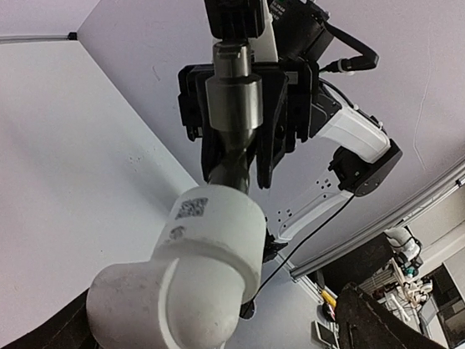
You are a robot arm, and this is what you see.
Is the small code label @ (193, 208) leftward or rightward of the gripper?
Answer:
left
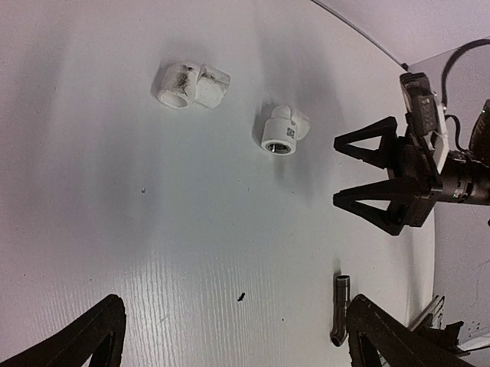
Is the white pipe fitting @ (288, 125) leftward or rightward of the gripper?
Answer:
right
